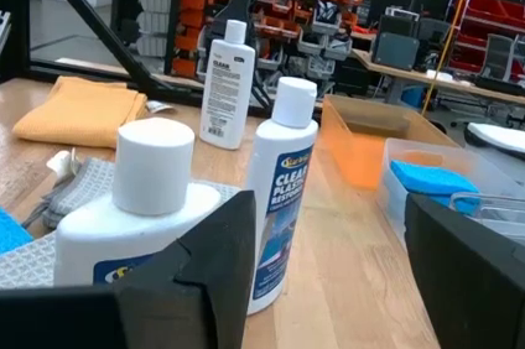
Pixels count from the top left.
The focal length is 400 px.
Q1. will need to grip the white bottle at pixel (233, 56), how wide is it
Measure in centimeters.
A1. 6.5 cm

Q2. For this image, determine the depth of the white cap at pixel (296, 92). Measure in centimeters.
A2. 25.6 cm

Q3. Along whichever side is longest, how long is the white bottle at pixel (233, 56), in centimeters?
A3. 17.9 cm

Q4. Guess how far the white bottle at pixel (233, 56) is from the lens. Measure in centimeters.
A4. 54.2 cm

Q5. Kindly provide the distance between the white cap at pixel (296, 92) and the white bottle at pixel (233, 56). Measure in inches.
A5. 12.2 in

